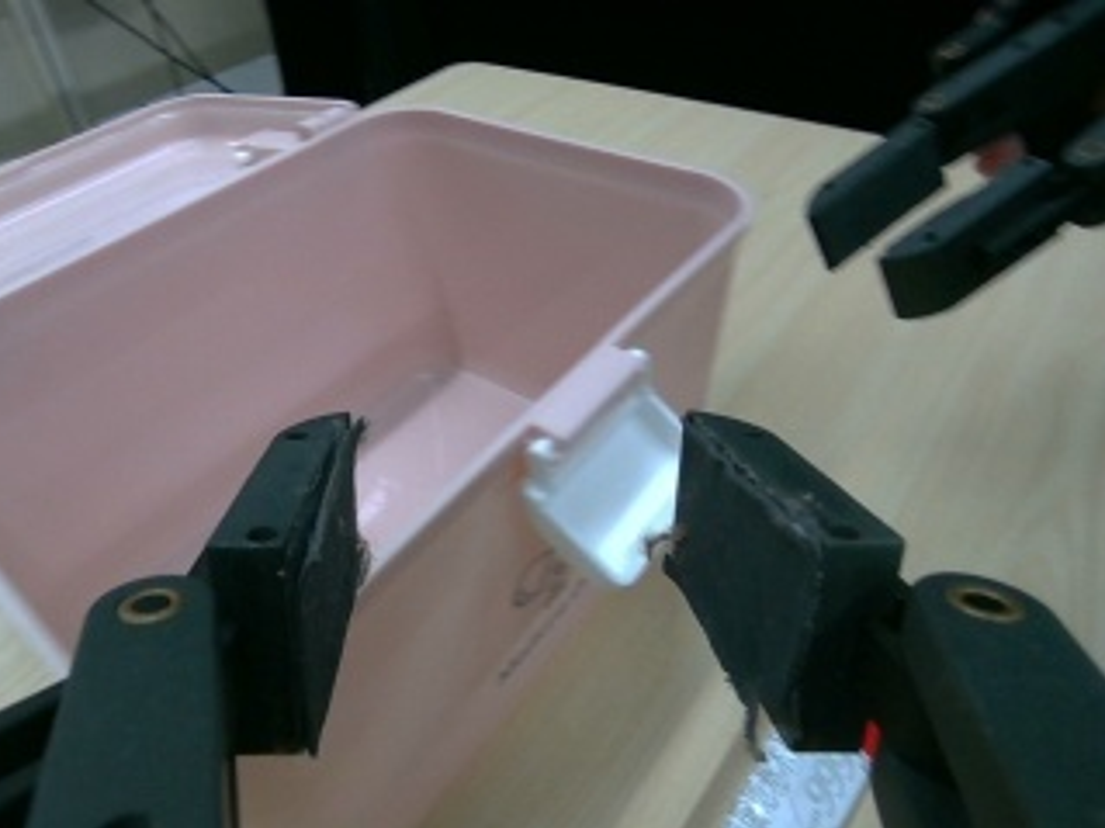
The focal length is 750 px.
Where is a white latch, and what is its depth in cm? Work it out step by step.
Location: (607, 445)
Edge pixels: (592, 575), (613, 351)
Span in the image = sqrt((613 - 592)^2 + (575 - 351)^2) = 225 px
Actual span ≈ 5.0 cm
Depth = focal length * actual span / span in the image = 750 * 5.0 / 225 = 16.7 cm
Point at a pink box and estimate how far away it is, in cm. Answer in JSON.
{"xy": [254, 265], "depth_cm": 27.6}
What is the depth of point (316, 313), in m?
0.308
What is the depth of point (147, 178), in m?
0.375
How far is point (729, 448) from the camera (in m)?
0.089
